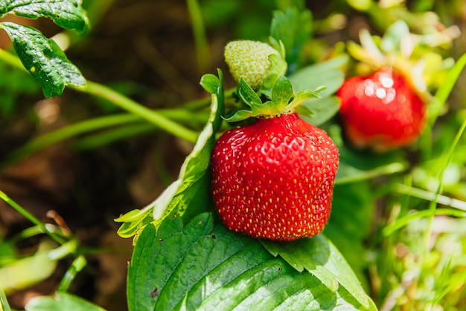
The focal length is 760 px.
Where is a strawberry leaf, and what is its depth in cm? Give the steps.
Pixel: (190, 174)
Edges: (135, 241), (221, 72)
Size in pixels = √((221 - 135)² + (241 - 72)²) = 190 px
Physical size ≈ 4.8 cm
Distance from the camera = focal length × physical size / size in pixels = 760 × 4.8 / 190 = 19.2 cm
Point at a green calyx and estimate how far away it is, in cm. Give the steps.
Pixel: (272, 101)
Edges: (224, 118), (321, 89)
Size in pixels = √((321 - 224)² + (118 - 89)²) = 101 px
Physical size ≈ 2.6 cm
Distance from the camera = focal length × physical size / size in pixels = 760 × 2.6 / 101 = 19.6 cm
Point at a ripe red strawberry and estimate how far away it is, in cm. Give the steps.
Pixel: (274, 178)
Edges: (213, 195), (338, 159)
Size in pixels = √((338 - 213)² + (195 - 159)²) = 130 px
Physical size ≈ 3.4 cm
Distance from the camera = focal length × physical size / size in pixels = 760 × 3.4 / 130 = 19.9 cm
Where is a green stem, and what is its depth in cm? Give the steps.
Pixel: (138, 110)
Edges: (69, 86), (196, 138)
Size in pixels = √((196 - 69)² + (138 - 86)²) = 137 px
Physical size ≈ 4.1 cm
Distance from the camera = focal length × physical size / size in pixels = 760 × 4.1 / 137 = 22.7 cm
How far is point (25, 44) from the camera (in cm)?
19.1
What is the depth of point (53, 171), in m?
0.276
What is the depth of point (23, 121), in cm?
28.7
